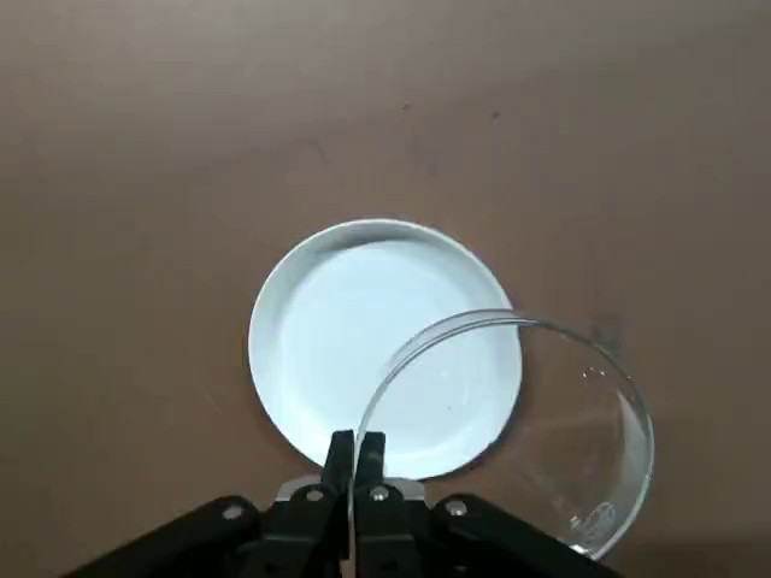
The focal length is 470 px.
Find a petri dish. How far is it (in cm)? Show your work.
Pixel: (569, 466)
Edge pixels: (383, 370), (652, 469)
Apparent span = sqrt((652 - 383)^2 + (469 - 370)^2) = 287 px
Actual span ≈ 18.5 cm
Distance = focal length * actual span / apparent span = 470 * 18.5 / 287 = 30.3 cm
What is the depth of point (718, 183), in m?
0.276
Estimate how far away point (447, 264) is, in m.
0.306
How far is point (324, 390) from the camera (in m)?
0.341
